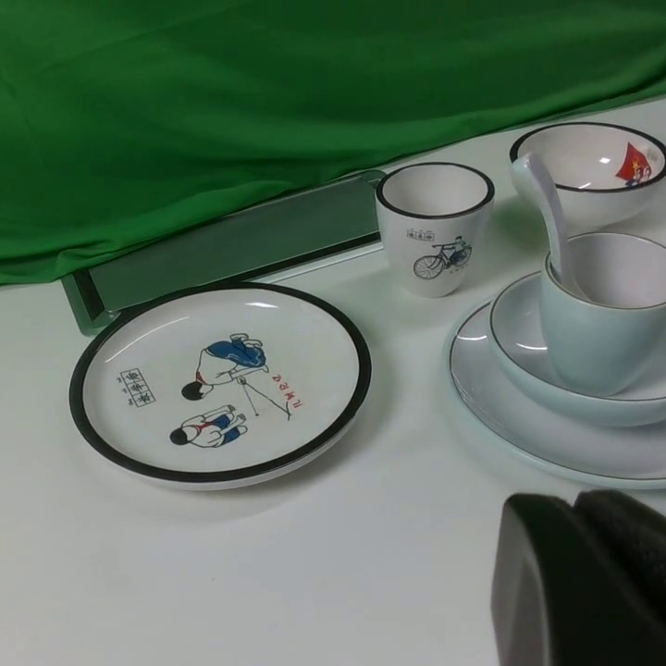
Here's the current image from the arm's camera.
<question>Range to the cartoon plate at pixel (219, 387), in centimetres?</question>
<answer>53.6</answer>
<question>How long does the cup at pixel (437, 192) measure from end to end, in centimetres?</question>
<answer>9.4</answer>
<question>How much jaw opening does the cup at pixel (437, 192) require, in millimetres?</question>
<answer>65</answer>
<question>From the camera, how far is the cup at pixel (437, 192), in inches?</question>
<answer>23.1</answer>
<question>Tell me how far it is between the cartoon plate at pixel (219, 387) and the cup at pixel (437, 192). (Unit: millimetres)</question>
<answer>208</answer>
